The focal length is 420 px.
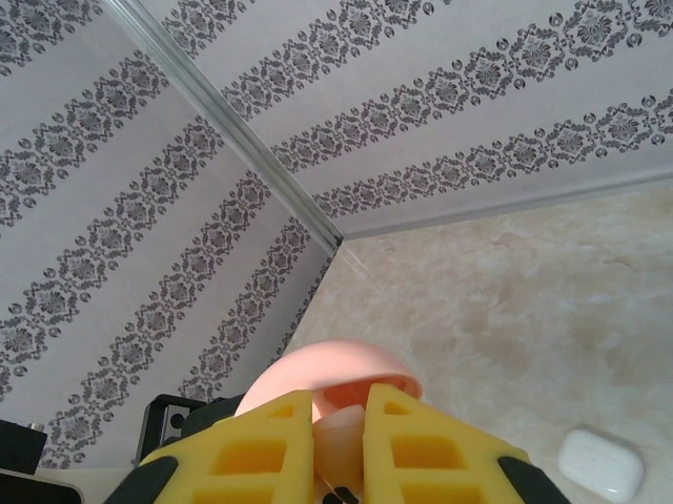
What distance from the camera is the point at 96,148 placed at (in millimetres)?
624

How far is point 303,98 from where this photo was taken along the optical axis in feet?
2.243

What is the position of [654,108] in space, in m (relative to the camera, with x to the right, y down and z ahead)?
(0.368, -0.172, 0.474)

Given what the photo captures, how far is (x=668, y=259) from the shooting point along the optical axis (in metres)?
0.438

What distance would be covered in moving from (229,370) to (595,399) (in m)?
0.573

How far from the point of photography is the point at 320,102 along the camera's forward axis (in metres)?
0.675

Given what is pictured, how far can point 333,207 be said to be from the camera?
877 millimetres

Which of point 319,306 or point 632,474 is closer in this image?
point 632,474

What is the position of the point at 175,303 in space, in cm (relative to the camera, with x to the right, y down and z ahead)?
(-27.0, 8.0, 69.0)

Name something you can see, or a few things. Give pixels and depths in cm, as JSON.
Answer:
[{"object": "white case", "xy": [599, 463], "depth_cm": 34.0}]

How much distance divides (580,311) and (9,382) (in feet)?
2.312

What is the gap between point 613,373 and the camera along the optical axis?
15.67 inches

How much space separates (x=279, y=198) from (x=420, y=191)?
0.977ft

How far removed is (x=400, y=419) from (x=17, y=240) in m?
0.643

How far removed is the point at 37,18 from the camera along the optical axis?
583 millimetres

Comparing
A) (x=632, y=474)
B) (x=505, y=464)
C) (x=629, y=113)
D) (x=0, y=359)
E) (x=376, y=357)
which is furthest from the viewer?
(x=0, y=359)

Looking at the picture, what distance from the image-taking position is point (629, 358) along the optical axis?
0.398 m

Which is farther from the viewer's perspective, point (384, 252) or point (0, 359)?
point (384, 252)
